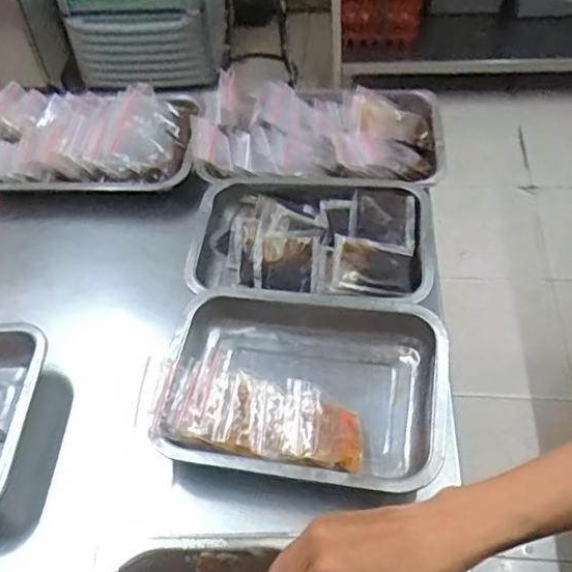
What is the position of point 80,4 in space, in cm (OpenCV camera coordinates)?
(-68.3, -92.6, 215.2)

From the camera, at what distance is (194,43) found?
2179 mm

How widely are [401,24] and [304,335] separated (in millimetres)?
1750

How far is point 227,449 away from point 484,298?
4.193 ft

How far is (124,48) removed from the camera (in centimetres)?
224.0

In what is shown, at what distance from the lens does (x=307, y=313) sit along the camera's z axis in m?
0.627

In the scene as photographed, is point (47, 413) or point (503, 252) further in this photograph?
point (503, 252)

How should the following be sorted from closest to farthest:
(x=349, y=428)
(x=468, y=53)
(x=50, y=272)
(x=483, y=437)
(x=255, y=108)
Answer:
(x=349, y=428) → (x=50, y=272) → (x=255, y=108) → (x=483, y=437) → (x=468, y=53)

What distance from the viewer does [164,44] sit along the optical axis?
7.284ft

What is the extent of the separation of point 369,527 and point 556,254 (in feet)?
6.042

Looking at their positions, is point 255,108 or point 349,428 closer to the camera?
point 349,428

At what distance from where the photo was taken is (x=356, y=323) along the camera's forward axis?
2.036 feet

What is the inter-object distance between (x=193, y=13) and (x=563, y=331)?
150.6cm

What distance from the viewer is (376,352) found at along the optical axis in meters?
0.620

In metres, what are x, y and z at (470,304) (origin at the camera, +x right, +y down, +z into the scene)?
(0.488, 0.050, 1.661)

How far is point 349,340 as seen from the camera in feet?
2.047

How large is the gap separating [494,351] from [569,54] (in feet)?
4.068

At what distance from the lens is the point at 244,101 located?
80.3 cm

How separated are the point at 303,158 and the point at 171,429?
37.8 centimetres

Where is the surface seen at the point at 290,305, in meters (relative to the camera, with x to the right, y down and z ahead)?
(0.005, 0.020, 0.626)

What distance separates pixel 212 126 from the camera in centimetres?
77.6

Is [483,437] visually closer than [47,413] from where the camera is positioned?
No

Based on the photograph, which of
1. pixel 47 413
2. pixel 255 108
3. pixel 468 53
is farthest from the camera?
pixel 468 53
